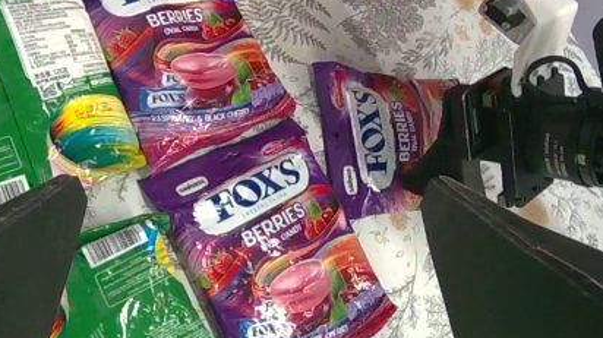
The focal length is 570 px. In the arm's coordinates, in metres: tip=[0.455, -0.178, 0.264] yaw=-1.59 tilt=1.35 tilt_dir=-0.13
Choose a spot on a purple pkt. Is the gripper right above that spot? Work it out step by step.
Purple pkt: at (198, 82)
Going straight down, the gripper lands at: (85, 292)
Gap right in the picture ≈ 0.061 m
Gap up in the picture ≈ 0.150 m
Picture right, in the arm's axes = (cos(yaw), sin(yaw)) = (cos(-1.59), sin(-1.59)) = (-0.019, -1.000)
Picture up, in the arm's axes = (-sin(yaw), cos(yaw)) = (1.000, -0.019)
Move = gap right × picture right + gap up × picture up = 0.061 × (-0.019, -1.000) + 0.150 × (1.000, -0.019) = (0.149, -0.064) m
Goal = tip + move = (0.455, -0.178) + (0.149, -0.064) = (0.604, -0.242) m
Length of the move = √(0.149² + (-0.064)²) = 0.162 m
Lined up (within 0.02 m)? 0.162 ≥ 0.02, so no
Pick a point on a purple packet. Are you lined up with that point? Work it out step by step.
Purple packet: at (267, 240)
Going straight down, the gripper lands at: (85, 292)
Gap right in the picture ≈ 0.121 m
Gap up in the picture ≈ 0.045 m
Picture right, in the arm's axes = (cos(yaw), sin(yaw)) = (cos(-1.59), sin(-1.59)) = (-0.019, -1.000)
Picture up, in the arm's axes = (-sin(yaw), cos(yaw)) = (1.000, -0.019)
Move = gap right × picture right + gap up × picture up = 0.121 × (-0.019, -1.000) + 0.045 × (1.000, -0.019) = (0.043, -0.122) m
Goal = tip + move = (0.455, -0.178) + (0.043, -0.122) = (0.498, -0.300) m
Length of the move = √(0.043² + (-0.122)²) = 0.129 m
Lined up (within 0.02 m)? 0.129 ≥ 0.02, so no
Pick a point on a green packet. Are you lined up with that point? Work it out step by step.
Green packet: at (6, 101)
Going straight down, the gripper lands at: (85, 292)
Gap right in the picture ≈ -0.060 m
Gap up in the picture ≈ 0.109 m
Picture right, in the arm's axes = (cos(yaw), sin(yaw)) = (cos(-1.59), sin(-1.59)) = (-0.019, -1.000)
Picture up, in the arm's axes = (-sin(yaw), cos(yaw)) = (1.000, -0.019)
Move = gap right × picture right + gap up × picture up = -0.060 × (-0.019, -1.000) + 0.109 × (1.000, -0.019) = (0.110, 0.058) m
Goal = tip + move = (0.455, -0.178) + (0.110, 0.058) = (0.565, -0.120) m
Length of the move = √(0.110² + 0.058²) = 0.124 m
Lined up (within 0.02 m)? 0.124 ≥ 0.02, so no
